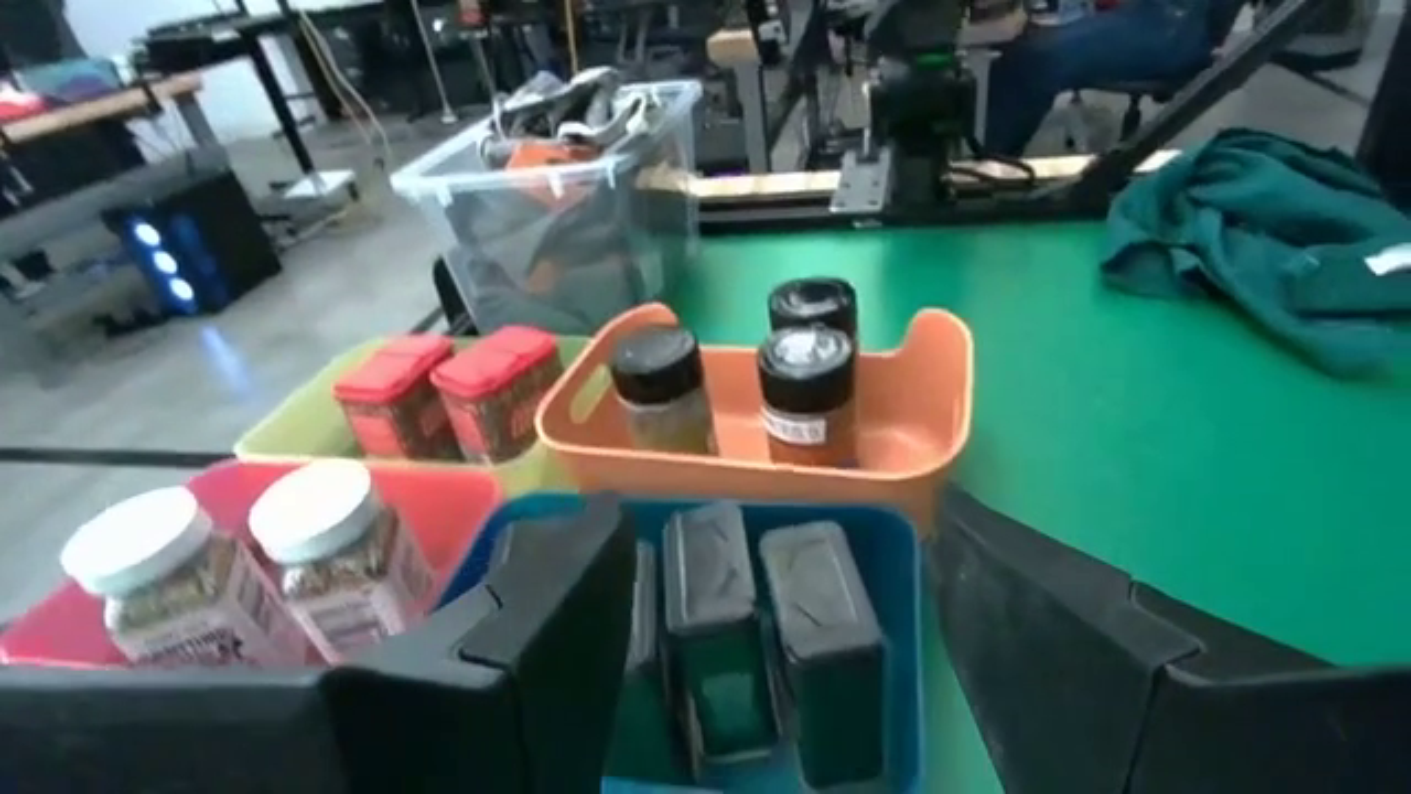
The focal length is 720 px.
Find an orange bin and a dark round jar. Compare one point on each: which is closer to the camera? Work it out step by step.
Orange bin: at (913, 378), depth ≈ 40.1 cm
Dark round jar: at (805, 353), depth ≈ 31.7 cm
Compare the depths: 31.7 < 40.1
Answer: dark round jar
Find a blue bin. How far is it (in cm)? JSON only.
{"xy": [878, 530], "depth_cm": 28.8}
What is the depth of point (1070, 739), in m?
0.070
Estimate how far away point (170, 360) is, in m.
2.824
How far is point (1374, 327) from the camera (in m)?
0.424
